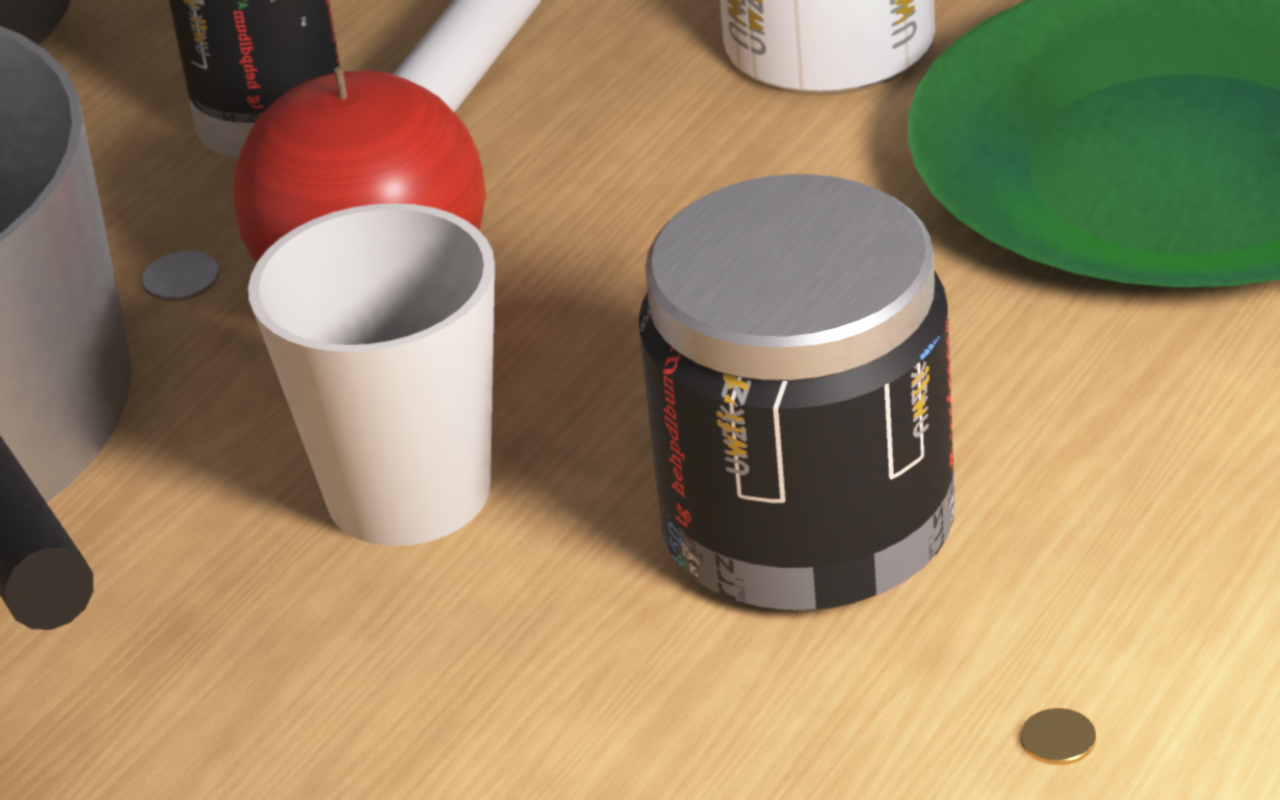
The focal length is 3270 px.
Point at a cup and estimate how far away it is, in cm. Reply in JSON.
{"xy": [395, 397], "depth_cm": 91.4}
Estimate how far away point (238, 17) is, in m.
1.09
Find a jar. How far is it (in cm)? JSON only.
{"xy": [798, 391], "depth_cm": 86.8}
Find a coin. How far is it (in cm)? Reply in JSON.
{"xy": [180, 276], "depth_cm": 107.0}
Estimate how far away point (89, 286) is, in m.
0.98
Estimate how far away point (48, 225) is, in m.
0.95
